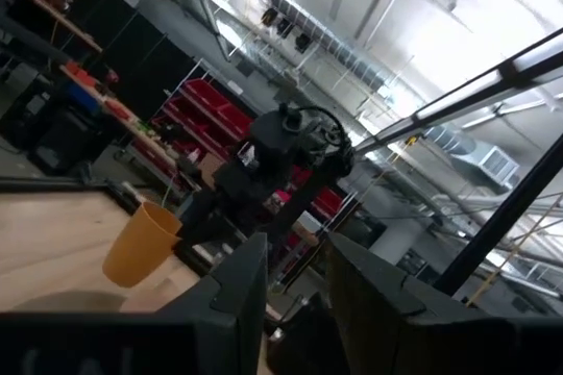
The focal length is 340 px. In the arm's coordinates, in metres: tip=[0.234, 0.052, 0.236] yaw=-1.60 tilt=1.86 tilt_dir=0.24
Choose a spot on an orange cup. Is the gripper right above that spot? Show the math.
Orange cup: pixel (140, 250)
Spot straight below the gripper: below the image
Error right in the image ~ -0.105 m
Error up in the image ~ 0.324 m
Image right, in the arm's axes = (cos(yaw), sin(yaw)) = (cos(-1.60), sin(-1.60)) = (-0.029, -1.000)
Image up, in the arm's axes = (-sin(yaw), cos(yaw)) = (1.000, -0.029)
Move = error right * image right + error up * image up = -0.105 * (-0.029, -1.000) + 0.324 * (1.000, -0.029) = (0.327, 0.096) m
Target = tip + move = (0.234, 0.052) + (0.327, 0.096) = (0.561, 0.148) m
Length of the move = sqrt(0.327**2 + 0.096**2) = 0.341 m
Lined up (within 0.02 m)? 0.341 >= 0.02, so no
